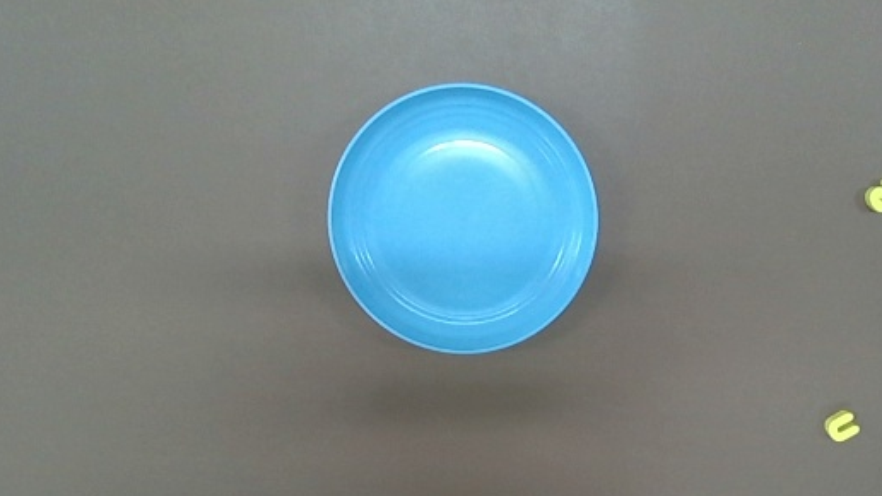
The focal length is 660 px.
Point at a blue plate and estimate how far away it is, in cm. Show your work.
Position in the image: (465, 195)
Edge pixels: (463, 84), (463, 353)
Size in the image = 353 - 84 = 269 px
Actual size: about 19.6 cm
Depth = focal length * actual size / size in the image = 660 * 19.6 / 269 = 48.1 cm
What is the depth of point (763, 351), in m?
0.55
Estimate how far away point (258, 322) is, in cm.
53.2
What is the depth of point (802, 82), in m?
0.48
